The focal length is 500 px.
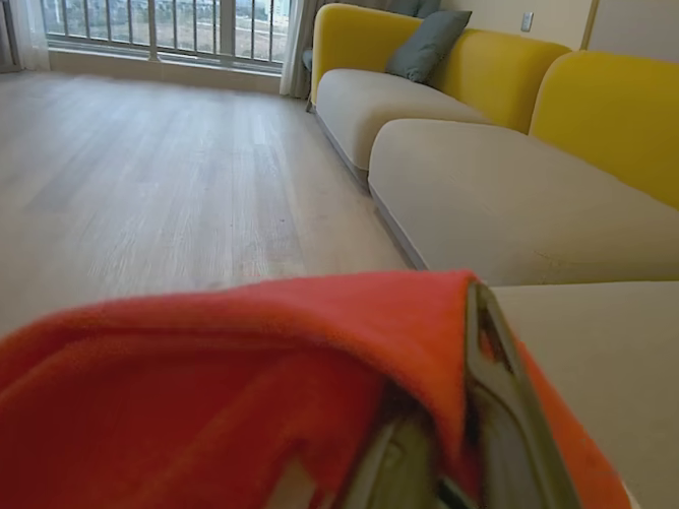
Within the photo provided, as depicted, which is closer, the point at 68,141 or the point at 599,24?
the point at 599,24

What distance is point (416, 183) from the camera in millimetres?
1329

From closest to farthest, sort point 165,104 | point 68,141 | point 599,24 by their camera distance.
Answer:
1. point 599,24
2. point 68,141
3. point 165,104

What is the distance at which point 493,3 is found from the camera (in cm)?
283.0

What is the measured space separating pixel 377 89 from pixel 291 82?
1.794 m

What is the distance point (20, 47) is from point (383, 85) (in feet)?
8.055

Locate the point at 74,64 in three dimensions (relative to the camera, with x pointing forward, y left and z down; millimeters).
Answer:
(3605, 1697, -1250)

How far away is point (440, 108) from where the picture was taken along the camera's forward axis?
6.379 feet

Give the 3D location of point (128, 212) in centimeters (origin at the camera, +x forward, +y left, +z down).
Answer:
(169.4, 62.5, -13.2)

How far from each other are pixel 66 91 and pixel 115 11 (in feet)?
3.316

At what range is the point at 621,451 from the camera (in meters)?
0.370

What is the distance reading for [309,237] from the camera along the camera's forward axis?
161.4 centimetres

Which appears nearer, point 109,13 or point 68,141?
point 68,141

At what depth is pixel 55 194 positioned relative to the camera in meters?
1.765

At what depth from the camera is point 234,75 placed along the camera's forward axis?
12.442 ft

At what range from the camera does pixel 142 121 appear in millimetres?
2698

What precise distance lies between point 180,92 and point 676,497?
353.7 centimetres

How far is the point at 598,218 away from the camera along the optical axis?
3.016 feet

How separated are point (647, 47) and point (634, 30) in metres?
0.128

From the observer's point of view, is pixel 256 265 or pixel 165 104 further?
pixel 165 104

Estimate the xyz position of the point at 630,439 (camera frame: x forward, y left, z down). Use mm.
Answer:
(382, -236, 154)

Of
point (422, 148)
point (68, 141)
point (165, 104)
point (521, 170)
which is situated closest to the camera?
point (521, 170)

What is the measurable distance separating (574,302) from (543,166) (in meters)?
0.734
